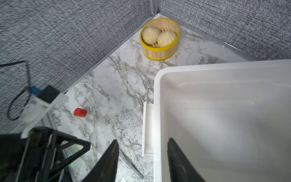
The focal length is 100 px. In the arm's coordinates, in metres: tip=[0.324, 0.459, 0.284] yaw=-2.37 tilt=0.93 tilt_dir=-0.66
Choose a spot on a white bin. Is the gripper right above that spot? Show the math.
White bin: pixel (157, 88)
Spot straight below the gripper: (155, 141)
Offset right in the image ≈ 0.021 m
Offset up in the image ≈ 0.094 m
Image right, in the arm's axes = (cos(yaw), sin(yaw)) = (cos(-2.37), sin(-2.37)) = (-0.717, -0.697)
Image up, in the arm's axes = (-sin(yaw), cos(yaw)) = (0.697, -0.717)
Move = offset right · image right + offset up · image up = 0.021 · (-0.717, -0.697) + 0.094 · (0.697, -0.717) = (0.050, -0.082) m
Target = tip + move = (0.324, 0.459) + (0.050, -0.082) = (0.374, 0.377) m
Length of the move = √(0.050² + (-0.082)²) = 0.096 m
Lined up (within 0.02 m)? 0.096 ≥ 0.02, so no
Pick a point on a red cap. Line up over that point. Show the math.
Red cap: pixel (80, 112)
Spot straight below the gripper: (155, 141)
Offset right in the image ≈ -0.272 m
Offset up in the image ≈ 0.092 m
Image right, in the arm's axes = (cos(yaw), sin(yaw)) = (cos(-2.37), sin(-2.37)) = (-0.717, -0.697)
Image up, in the arm's axes = (-sin(yaw), cos(yaw)) = (0.697, -0.717)
Move = offset right · image right + offset up · image up = -0.272 · (-0.717, -0.697) + 0.092 · (0.697, -0.717) = (0.259, 0.124) m
Target = tip + move = (0.324, 0.459) + (0.259, 0.124) = (0.583, 0.583) m
Length of the move = √(0.259² + 0.124²) = 0.287 m
Lined up already (within 0.02 m)? 0.287 ≥ 0.02, so no
